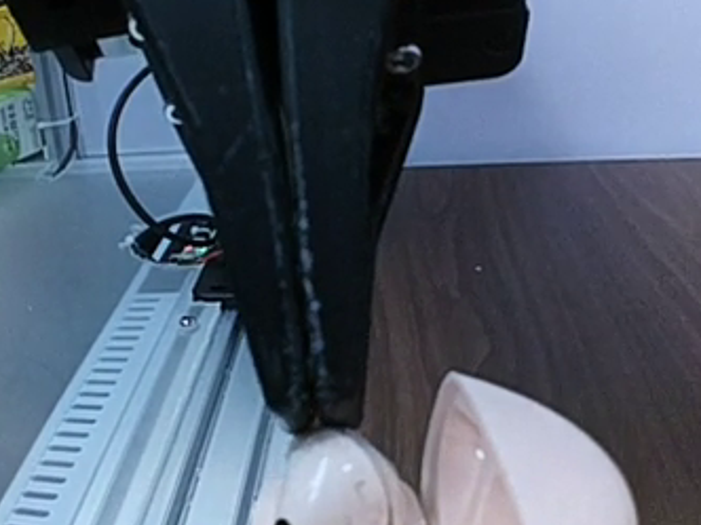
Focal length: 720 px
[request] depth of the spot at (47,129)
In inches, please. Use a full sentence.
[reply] Relative to the camera, the spot at (47,129) sits at a depth of 27.1 inches.
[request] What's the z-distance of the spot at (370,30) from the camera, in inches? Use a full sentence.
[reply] The spot at (370,30) is at a depth of 3.1 inches.
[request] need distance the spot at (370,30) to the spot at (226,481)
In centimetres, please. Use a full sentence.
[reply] The spot at (370,30) and the spot at (226,481) sit about 26.1 centimetres from each other.
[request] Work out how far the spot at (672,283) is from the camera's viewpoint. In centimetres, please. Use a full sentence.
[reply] The depth of the spot at (672,283) is 43.3 centimetres.
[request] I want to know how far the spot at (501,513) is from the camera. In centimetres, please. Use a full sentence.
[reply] The camera sees the spot at (501,513) at a depth of 6.6 centimetres.
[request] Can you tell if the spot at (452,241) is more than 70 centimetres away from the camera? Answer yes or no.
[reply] No
